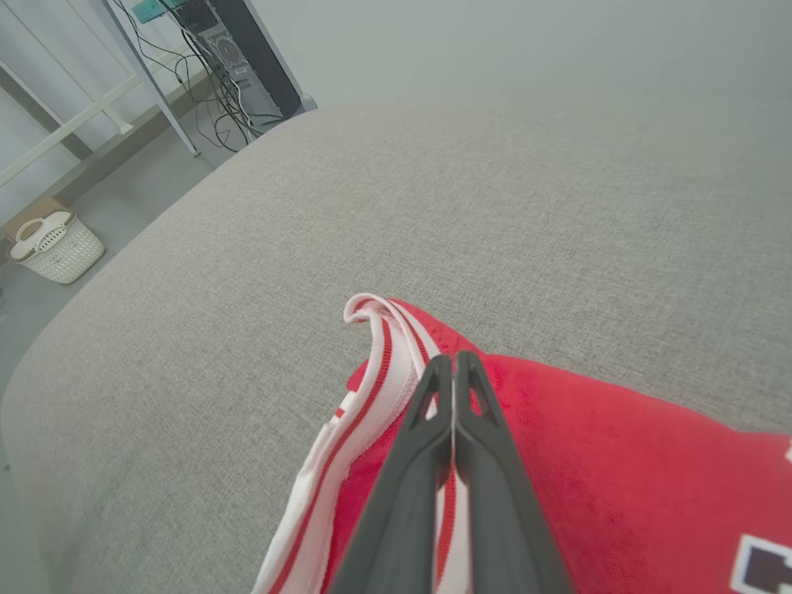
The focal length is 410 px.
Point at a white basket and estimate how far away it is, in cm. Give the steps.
Pixel: (56, 245)
Edges: (30, 269), (81, 221)
Size in the image = sqrt((81 - 30)^2 + (269 - 221)^2) = 70 px
Actual size: about 21.6 cm
Distance from the camera = focal length * actual size / size in the image = 410 * 21.6 / 70 = 126.5 cm
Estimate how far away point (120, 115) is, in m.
1.724
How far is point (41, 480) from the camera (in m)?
0.243
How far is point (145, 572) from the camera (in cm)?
17.6
